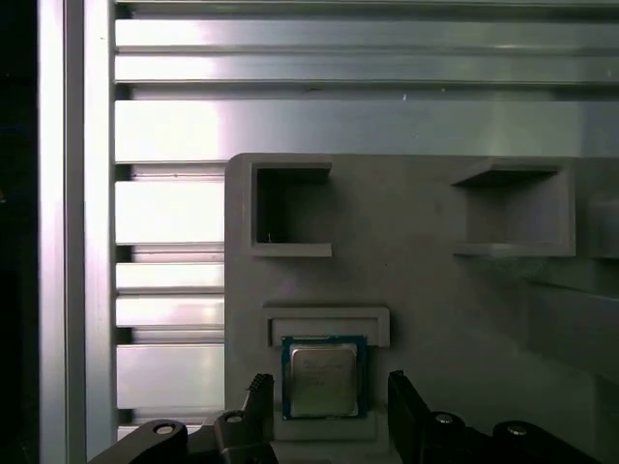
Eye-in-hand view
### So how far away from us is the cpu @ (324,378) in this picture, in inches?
About 6.6 inches.

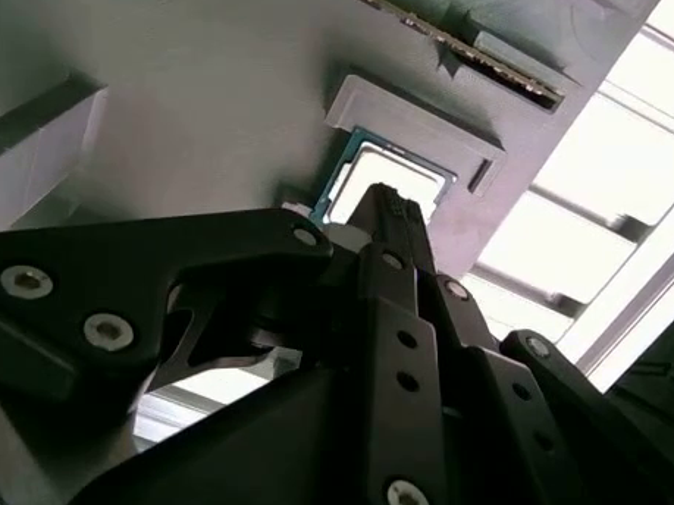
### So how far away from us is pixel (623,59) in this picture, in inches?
About 7.3 inches.

